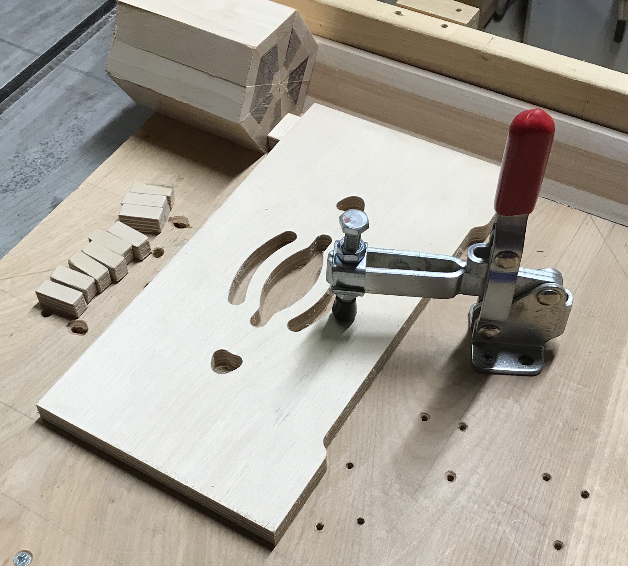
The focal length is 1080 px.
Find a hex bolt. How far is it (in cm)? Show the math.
Location: (353, 229)
Edge pixels: (348, 253), (356, 209)
Span in the image = √((356 − 348)² + (253 − 209)²) = 45 px
Physical span ≈ 2.3 cm
Distance from the camera = focal length × physical span ÷ span in the image = 1080 × 2.3 ÷ 45 = 55.2 cm
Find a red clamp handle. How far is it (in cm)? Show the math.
Location: (523, 162)
Edge pixels: (510, 216), (539, 108)
Span in the image = √((539 − 510)² + (216 − 108)²) = 112 px
Physical span ≈ 5.3 cm
Distance from the camera = focal length × physical span ÷ span in the image = 1080 × 5.3 ÷ 112 = 51.1 cm
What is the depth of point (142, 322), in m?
0.609
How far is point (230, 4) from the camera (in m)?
0.721
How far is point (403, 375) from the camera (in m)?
0.603
